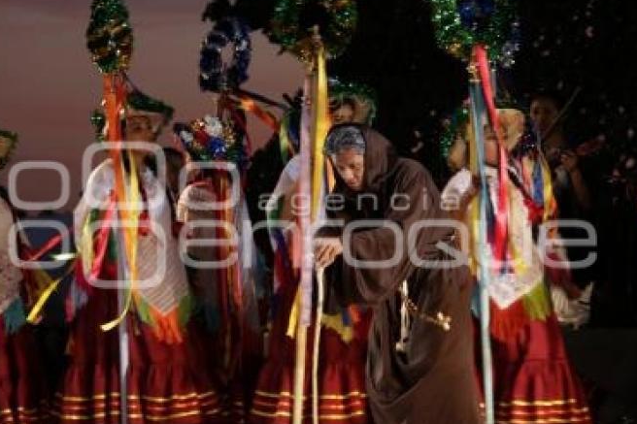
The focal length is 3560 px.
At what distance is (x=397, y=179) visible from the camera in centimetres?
1472

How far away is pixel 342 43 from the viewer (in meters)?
16.7

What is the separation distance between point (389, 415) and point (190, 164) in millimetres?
3033

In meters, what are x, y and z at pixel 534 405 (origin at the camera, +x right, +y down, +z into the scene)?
(0.99, 0.89, 16.35)

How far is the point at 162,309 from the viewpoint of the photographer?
17.4 meters

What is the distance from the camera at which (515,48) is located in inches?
673

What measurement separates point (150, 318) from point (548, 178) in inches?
81.6

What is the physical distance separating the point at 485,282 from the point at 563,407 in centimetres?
68

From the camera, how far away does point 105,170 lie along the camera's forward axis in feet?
57.3

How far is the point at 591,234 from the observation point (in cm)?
1856

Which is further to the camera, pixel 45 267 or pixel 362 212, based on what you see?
pixel 45 267

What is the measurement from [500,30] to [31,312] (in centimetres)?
280

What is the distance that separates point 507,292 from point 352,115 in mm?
1237

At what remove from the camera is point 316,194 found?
15.8 m

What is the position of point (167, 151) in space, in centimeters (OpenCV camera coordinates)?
(-76, -30, 1798)

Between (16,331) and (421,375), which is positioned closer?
(421,375)

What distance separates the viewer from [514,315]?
16485mm

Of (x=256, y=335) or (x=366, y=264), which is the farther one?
(x=256, y=335)

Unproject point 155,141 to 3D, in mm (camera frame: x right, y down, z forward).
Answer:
(-807, -352, 17675)

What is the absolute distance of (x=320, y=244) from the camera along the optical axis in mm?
14309

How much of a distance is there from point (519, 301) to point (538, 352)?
256mm
